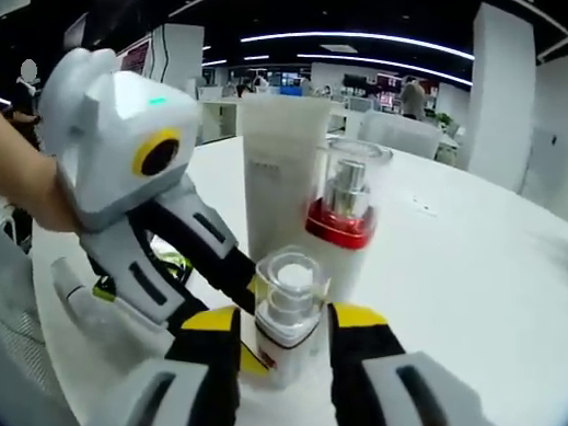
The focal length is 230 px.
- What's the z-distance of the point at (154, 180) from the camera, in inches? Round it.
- about 4 in
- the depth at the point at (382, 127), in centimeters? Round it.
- about 105 cm
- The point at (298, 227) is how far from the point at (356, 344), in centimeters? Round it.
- about 8 cm
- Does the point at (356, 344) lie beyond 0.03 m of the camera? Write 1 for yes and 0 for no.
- 1
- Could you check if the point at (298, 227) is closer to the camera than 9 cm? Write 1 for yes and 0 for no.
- 0
